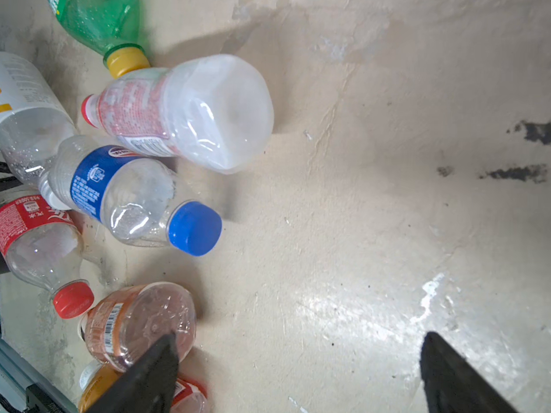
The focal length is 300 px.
Q: Which way should the camera pan to bring the blue label @ x=108, y=158 to the middle of the frame: left or right?
A: left
Q: To get the blue cap @ x=196, y=221 sliding away from the blue label @ x=108, y=158, which side of it do I hit, right or left, camera view?
A: left
Q: Ranking the objects by how close they appear to the image's bottom edge, closest first, does the blue cap @ x=196, y=221 rank above the blue label @ x=108, y=158?
A: yes
